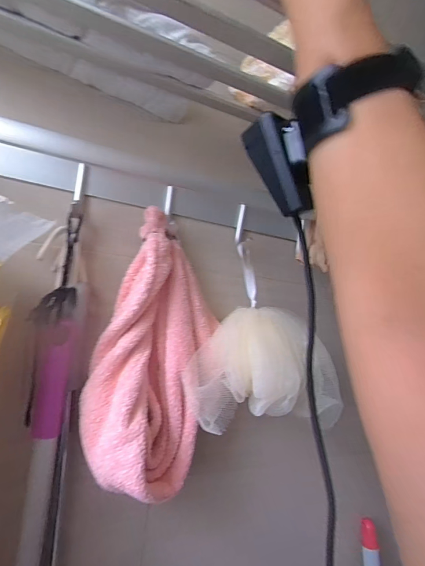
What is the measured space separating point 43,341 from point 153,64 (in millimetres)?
314

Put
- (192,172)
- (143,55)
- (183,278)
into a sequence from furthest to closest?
(192,172) → (183,278) → (143,55)

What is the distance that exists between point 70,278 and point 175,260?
0.12 metres

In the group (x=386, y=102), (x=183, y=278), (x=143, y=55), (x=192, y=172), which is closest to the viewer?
(x=386, y=102)

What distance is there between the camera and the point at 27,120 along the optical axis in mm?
388

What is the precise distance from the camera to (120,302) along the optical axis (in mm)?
388

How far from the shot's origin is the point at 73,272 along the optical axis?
0.38 metres

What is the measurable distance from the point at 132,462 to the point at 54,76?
1.393 ft

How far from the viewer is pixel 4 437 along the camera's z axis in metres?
0.41

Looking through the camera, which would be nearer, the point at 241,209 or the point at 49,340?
the point at 49,340

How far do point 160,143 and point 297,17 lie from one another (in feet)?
0.94

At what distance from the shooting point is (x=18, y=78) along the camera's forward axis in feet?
1.20

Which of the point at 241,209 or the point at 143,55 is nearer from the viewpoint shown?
the point at 143,55

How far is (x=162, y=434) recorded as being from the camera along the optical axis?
15.22 inches

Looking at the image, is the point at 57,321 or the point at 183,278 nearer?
the point at 57,321

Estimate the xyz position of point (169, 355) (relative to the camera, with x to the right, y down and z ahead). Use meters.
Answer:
(-0.051, 0.087, 0.395)

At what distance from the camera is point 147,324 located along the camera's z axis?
1.253 ft

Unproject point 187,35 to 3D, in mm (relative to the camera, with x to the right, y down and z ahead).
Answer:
(-24, -238, 319)

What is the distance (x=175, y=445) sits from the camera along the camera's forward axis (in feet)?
1.27

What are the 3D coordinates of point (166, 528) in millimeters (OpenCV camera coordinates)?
(-66, 354, 478)

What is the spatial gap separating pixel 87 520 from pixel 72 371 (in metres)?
0.24

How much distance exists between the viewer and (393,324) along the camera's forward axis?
165 mm

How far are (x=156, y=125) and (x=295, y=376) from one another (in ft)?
1.17
